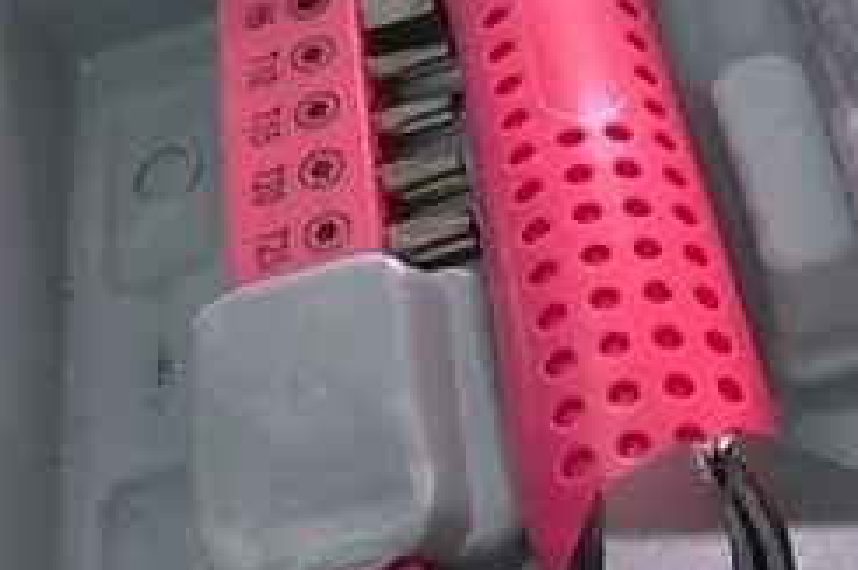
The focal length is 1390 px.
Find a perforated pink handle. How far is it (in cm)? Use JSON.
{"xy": [628, 351], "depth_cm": 11.7}
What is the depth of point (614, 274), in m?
0.12
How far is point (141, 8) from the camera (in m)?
0.16
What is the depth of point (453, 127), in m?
0.14
